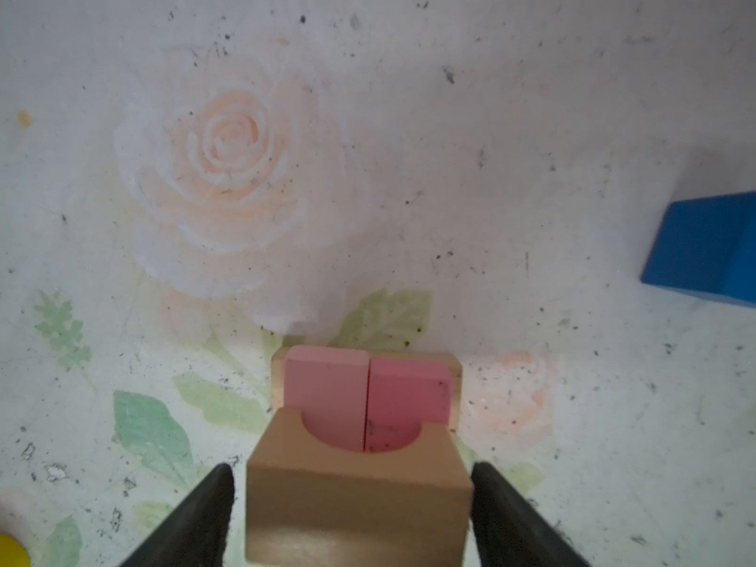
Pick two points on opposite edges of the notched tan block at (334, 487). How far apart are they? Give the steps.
Actual span ≈ 5.8 cm
Edge pixels: (246, 484), (472, 494)
Span in pixels = √((472 − 246)² + (494 − 484)²) = 226 px
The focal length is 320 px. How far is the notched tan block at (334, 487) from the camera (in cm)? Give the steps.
Depth = focal length × actual span ÷ span in pixels = 320 × 5.8 ÷ 226 = 8.2 cm
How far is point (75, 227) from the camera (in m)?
0.14
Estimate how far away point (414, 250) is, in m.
0.13
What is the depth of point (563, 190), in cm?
12.3
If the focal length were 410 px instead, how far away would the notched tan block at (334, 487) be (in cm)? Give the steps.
Depth = focal length × actual span ÷ span in pixels = 410 × 5.8 ÷ 226 = 10.5 cm
